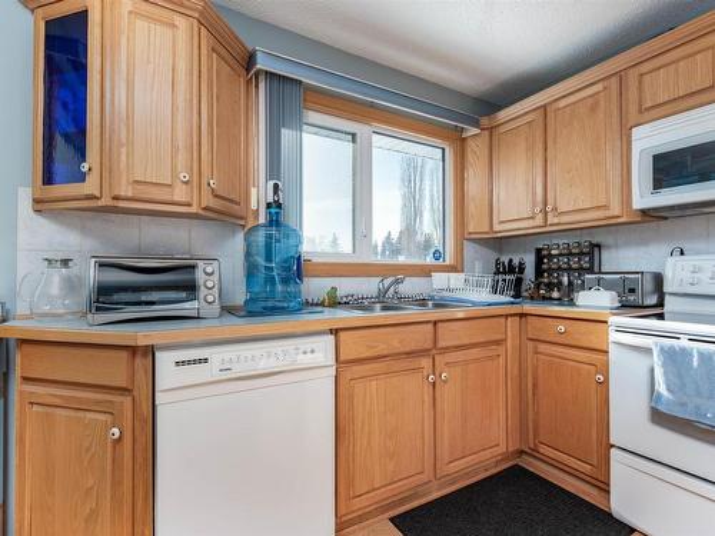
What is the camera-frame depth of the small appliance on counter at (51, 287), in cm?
151.6
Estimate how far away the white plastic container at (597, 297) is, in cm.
194.9
